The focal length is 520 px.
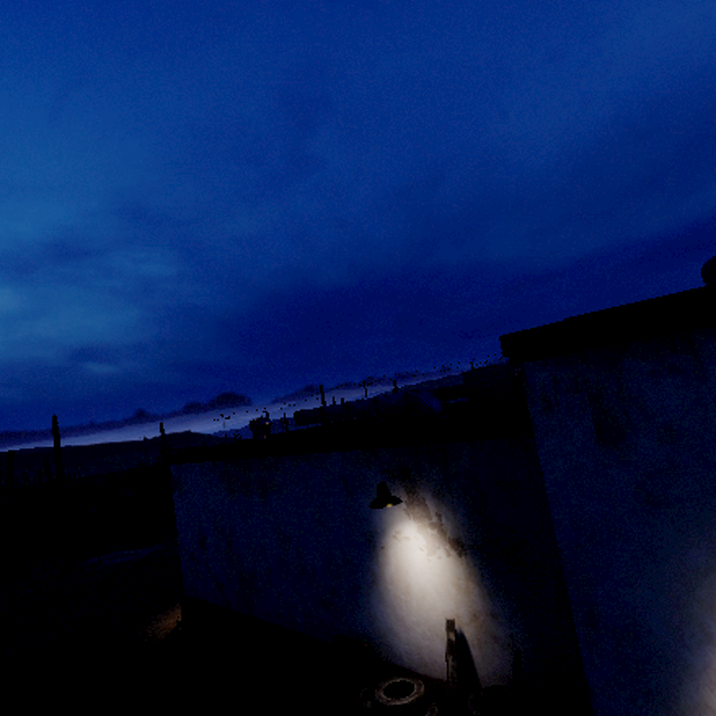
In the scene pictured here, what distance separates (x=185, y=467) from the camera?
1271 centimetres

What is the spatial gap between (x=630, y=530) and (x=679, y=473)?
1.89 feet

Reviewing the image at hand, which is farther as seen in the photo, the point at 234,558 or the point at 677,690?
the point at 234,558

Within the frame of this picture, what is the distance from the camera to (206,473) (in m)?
11.9

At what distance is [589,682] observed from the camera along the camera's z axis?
4.23 m

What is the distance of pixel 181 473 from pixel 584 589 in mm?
10642

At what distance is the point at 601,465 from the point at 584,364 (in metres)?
0.77

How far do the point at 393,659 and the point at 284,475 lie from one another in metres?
3.47

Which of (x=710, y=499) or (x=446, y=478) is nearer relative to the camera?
(x=710, y=499)

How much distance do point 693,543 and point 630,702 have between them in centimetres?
136

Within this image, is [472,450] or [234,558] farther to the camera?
[234,558]

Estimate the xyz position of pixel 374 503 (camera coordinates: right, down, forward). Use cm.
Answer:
(20, 195, 713)

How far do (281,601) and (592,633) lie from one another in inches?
281

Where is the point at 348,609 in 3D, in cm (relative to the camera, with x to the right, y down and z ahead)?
(-18, 408, 868)

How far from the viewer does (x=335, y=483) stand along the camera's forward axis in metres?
8.74

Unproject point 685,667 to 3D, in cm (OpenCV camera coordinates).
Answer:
(224, 212, 374)

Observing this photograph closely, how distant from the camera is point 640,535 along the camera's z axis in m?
3.89

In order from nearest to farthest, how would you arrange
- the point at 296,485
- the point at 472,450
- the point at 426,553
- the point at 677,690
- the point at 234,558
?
the point at 677,690 → the point at 472,450 → the point at 426,553 → the point at 296,485 → the point at 234,558

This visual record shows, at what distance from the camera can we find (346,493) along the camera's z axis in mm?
8551

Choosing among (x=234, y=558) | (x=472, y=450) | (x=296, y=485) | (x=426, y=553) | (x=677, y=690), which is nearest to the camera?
(x=677, y=690)

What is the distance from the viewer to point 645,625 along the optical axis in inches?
154

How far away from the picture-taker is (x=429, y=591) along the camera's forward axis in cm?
742
